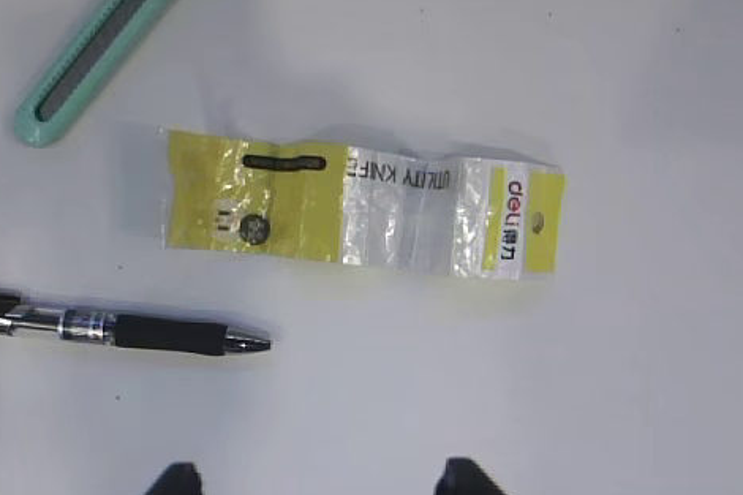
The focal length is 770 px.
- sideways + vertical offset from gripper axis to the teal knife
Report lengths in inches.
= left by 2.3; up by 2.2
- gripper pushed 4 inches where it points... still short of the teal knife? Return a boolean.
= true
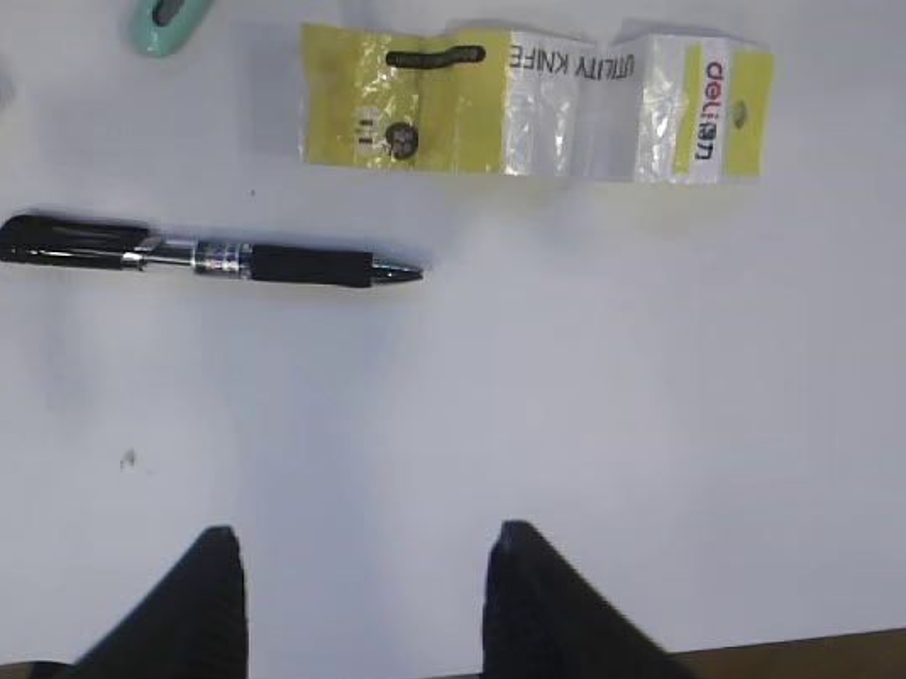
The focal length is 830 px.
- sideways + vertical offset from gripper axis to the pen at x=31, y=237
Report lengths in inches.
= left by 4.0; up by 0.1
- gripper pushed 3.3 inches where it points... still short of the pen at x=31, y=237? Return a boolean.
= true
